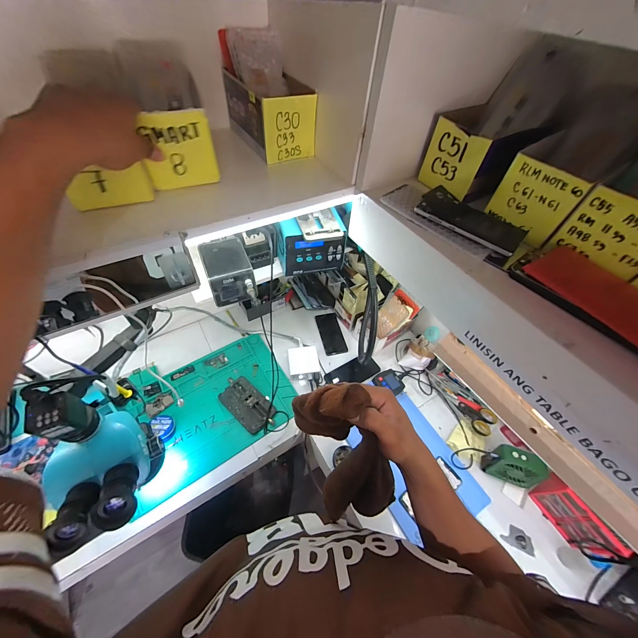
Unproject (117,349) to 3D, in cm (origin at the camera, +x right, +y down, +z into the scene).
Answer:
(-40.3, 6.1, 54.3)

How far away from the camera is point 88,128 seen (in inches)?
9.54

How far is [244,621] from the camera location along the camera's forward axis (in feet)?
0.604

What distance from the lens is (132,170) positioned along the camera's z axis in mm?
348

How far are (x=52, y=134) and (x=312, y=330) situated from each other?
2.414 feet

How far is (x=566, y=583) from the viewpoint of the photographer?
552 millimetres

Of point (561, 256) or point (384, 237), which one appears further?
point (384, 237)

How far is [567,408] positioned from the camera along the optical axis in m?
0.297

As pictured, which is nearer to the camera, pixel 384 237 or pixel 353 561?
pixel 353 561

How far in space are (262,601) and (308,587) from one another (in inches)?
1.37

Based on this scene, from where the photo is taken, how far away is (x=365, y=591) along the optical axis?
0.681 feet

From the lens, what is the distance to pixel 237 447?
67.9cm

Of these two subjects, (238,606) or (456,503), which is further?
(456,503)

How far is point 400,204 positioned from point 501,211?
14.0 cm

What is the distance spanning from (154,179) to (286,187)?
0.221 m

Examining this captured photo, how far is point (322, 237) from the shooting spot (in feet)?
1.925

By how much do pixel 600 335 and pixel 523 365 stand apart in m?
0.074

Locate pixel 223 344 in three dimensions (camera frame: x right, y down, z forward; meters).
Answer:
(-0.304, 0.081, 0.864)

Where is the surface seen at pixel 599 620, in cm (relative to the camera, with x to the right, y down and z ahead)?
(21.8, 23.4, 21.1)

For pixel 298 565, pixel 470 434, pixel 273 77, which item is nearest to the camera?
pixel 298 565

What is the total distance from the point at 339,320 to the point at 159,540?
1.151 m

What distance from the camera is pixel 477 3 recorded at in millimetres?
167

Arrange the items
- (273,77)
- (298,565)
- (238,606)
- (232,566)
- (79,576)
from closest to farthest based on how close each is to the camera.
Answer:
(238,606) < (298,565) < (232,566) < (273,77) < (79,576)
